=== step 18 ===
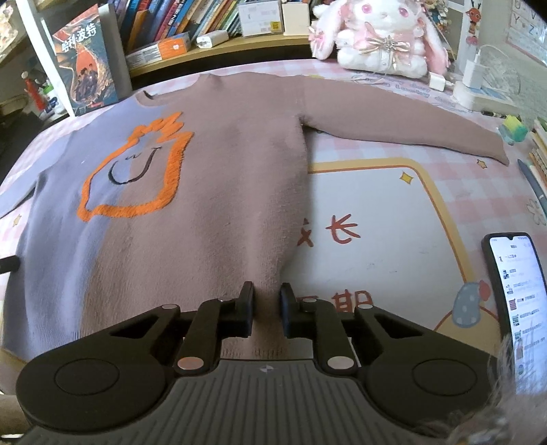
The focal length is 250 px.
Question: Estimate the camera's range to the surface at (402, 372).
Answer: 48 mm

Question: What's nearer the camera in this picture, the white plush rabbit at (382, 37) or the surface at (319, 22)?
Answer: the white plush rabbit at (382, 37)

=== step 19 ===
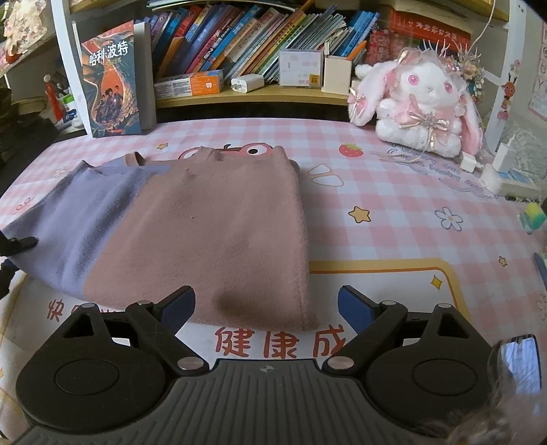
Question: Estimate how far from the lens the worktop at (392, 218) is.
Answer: 261 mm

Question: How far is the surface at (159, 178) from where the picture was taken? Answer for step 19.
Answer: 284 mm

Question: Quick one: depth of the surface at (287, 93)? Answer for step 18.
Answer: 299 mm

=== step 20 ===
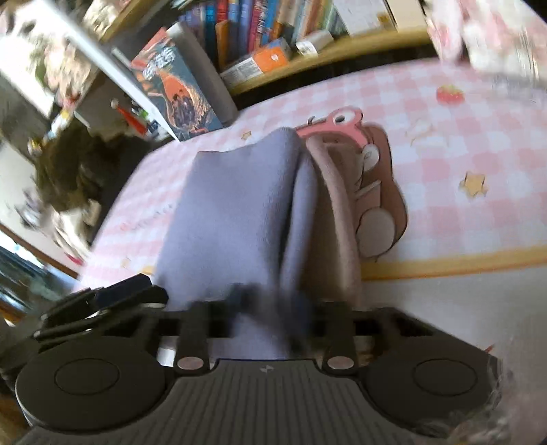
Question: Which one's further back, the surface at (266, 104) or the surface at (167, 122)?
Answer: the surface at (167, 122)

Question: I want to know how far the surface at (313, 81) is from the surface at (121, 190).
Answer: 568 mm

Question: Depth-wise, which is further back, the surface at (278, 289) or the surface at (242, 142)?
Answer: the surface at (242, 142)

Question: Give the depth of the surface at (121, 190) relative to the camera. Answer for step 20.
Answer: 633 mm

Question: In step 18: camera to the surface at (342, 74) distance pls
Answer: 349 mm

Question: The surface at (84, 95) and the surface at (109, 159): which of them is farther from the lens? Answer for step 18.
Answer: the surface at (84, 95)

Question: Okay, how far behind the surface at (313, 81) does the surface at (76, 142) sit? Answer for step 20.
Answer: 198 mm

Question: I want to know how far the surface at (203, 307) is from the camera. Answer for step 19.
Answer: 185 mm

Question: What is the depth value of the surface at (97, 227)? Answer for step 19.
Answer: 238 mm

